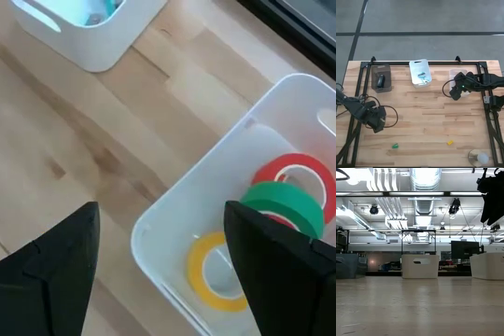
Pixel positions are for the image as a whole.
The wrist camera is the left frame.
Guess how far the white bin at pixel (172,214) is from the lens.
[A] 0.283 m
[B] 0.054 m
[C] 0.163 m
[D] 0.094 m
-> A
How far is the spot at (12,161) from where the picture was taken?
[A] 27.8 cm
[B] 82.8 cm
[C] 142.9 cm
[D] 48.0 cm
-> A
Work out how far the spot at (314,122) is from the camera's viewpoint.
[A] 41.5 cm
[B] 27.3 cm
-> B
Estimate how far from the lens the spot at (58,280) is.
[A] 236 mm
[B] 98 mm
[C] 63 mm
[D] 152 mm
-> C
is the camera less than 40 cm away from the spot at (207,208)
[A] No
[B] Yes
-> B
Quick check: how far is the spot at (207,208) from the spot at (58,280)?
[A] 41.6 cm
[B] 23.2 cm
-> B
